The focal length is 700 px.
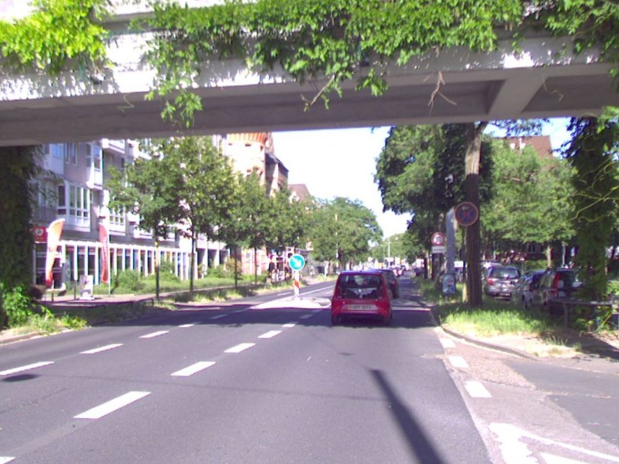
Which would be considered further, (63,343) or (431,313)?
(431,313)

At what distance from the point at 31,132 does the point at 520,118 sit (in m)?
11.2

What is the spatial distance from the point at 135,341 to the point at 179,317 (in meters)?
9.88

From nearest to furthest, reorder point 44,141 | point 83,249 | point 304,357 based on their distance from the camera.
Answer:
1. point 304,357
2. point 44,141
3. point 83,249

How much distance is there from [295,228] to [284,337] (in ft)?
133

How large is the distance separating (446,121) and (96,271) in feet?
100

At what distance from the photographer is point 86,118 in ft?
52.7

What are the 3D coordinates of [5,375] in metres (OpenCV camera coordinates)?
(-4.85, 2.23, 10.79)

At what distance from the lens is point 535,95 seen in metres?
13.0

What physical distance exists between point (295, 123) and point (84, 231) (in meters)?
29.7

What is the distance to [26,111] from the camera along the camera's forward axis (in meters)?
13.0

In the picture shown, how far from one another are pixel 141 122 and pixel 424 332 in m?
9.07

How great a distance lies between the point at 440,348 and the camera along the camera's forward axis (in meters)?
15.0

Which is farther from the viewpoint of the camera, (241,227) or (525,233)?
(525,233)

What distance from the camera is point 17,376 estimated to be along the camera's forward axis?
10.4 meters

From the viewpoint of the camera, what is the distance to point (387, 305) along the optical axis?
1813 centimetres

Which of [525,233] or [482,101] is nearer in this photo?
[482,101]

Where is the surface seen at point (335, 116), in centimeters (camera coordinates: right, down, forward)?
(56, -247, 1541)

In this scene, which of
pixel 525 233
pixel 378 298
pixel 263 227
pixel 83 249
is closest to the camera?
pixel 378 298

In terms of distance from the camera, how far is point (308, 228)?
5821cm

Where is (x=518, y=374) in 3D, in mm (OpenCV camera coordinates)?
(3301, 2197, 11157)

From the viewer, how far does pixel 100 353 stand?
13997 millimetres

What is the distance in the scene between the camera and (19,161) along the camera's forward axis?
56.8ft
